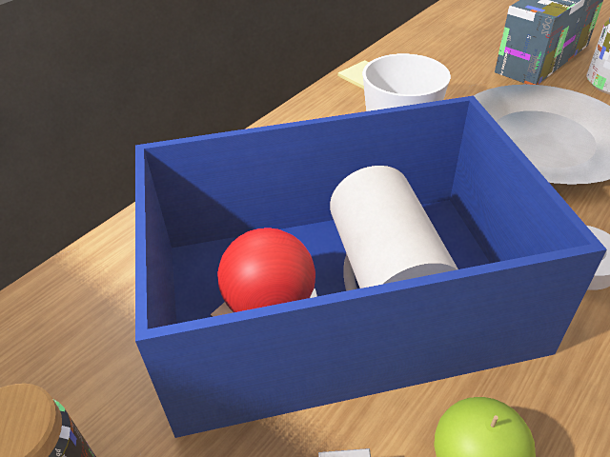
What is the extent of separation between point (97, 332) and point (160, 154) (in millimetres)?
160

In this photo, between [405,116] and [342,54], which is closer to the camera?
[405,116]

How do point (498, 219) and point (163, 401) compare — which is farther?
point (498, 219)

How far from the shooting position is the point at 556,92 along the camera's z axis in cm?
70.2

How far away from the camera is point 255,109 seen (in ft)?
3.630

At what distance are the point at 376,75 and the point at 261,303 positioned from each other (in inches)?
12.50

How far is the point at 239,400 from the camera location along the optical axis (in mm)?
385

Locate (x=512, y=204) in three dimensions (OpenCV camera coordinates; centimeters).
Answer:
(16.9, -2.0, 45.4)

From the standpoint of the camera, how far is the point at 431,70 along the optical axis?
59.4 centimetres

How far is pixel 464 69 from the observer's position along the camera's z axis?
78.0cm

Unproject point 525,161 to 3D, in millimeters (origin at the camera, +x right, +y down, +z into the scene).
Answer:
(171, -52, 429)

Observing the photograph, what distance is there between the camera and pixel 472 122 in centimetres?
49.8

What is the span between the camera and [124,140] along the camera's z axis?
87.8 cm

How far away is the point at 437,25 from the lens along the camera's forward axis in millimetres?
889

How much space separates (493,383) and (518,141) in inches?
12.93

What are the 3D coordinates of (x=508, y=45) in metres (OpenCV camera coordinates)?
(0.270, -0.243, 0.736)

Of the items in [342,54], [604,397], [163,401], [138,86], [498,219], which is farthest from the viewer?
[342,54]

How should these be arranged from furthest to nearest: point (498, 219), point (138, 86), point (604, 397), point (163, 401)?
1. point (138, 86)
2. point (498, 219)
3. point (604, 397)
4. point (163, 401)

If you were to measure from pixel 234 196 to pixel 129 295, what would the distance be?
13.0 cm

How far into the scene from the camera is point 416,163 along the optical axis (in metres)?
0.532

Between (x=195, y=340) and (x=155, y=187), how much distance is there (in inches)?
7.76

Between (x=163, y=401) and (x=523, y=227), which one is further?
(x=523, y=227)

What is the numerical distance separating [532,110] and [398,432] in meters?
0.468
